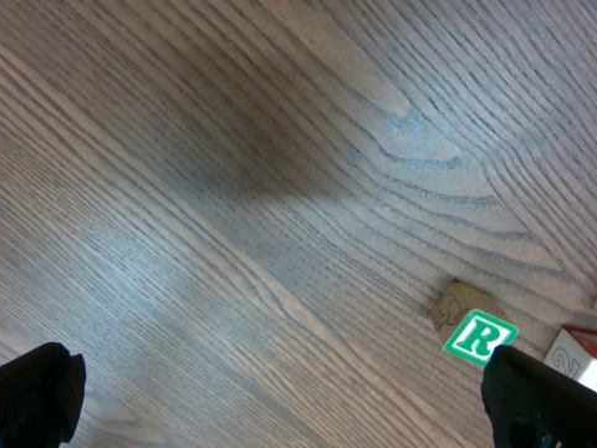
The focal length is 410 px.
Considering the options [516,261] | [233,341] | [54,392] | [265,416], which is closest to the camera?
[54,392]

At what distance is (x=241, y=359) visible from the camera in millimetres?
268

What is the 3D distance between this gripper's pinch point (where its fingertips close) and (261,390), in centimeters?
20.0

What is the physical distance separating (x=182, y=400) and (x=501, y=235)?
23.5 centimetres

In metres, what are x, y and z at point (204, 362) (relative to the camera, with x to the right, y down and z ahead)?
(-0.064, 0.094, 0.270)

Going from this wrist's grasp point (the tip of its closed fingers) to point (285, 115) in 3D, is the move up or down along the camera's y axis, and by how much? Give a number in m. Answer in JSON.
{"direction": "up", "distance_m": 0.091}

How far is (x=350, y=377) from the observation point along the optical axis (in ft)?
0.892

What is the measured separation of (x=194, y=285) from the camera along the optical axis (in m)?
0.248

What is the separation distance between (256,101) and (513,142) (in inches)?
5.26

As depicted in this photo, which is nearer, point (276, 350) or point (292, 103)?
point (292, 103)

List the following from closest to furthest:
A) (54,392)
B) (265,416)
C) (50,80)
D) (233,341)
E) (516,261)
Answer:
1. (54,392)
2. (50,80)
3. (516,261)
4. (233,341)
5. (265,416)

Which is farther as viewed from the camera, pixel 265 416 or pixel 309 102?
pixel 265 416

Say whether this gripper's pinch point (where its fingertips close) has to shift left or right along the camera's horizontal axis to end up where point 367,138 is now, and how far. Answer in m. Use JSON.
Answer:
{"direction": "right", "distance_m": 0.044}

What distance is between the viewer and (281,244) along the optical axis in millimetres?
237

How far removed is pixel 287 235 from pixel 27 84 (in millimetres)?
164

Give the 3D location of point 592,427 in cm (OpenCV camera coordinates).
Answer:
(4.6, 3.2, 6.6)

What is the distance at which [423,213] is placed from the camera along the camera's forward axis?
0.229 m

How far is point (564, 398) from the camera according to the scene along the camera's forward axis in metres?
0.072

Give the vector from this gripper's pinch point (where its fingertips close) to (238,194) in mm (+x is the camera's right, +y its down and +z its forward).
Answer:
(-26, -50, 132)

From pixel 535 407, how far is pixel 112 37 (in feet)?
0.733

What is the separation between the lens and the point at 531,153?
21.7cm

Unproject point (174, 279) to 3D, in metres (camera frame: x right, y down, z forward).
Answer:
(-0.077, 0.034, 0.247)

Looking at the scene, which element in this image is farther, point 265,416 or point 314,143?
point 265,416

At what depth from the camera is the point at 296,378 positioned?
0.273 m

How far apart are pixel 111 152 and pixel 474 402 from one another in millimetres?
280

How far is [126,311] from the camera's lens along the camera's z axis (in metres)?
0.256

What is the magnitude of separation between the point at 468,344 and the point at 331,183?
11.3 centimetres
